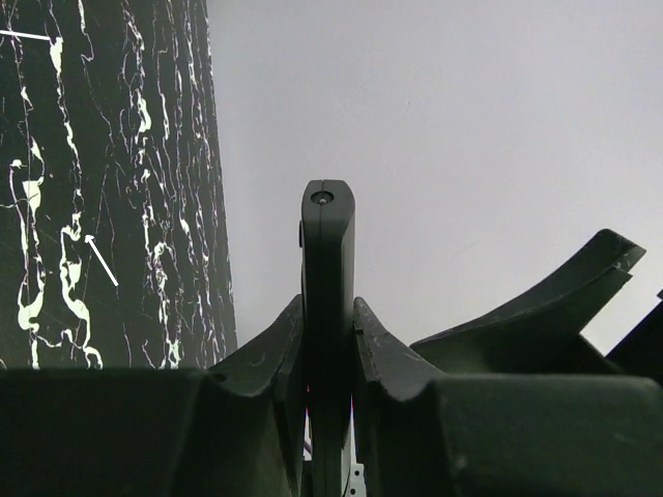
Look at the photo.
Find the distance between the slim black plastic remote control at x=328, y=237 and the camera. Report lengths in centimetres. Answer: 9.0 cm
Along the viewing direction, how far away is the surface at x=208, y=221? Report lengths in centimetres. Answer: 58.9 cm
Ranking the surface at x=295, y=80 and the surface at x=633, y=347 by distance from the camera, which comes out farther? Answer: the surface at x=295, y=80
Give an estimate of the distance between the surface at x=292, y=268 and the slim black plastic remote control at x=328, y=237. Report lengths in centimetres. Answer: 66.5 cm
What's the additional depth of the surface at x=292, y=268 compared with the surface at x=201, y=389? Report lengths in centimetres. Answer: 71.1 cm
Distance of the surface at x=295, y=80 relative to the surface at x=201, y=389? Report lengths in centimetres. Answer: 76.3 cm
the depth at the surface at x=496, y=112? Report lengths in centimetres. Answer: 72.0 cm
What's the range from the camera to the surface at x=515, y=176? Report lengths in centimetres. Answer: 72.7 cm
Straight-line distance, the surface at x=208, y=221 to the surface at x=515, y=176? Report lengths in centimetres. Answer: 53.8 cm
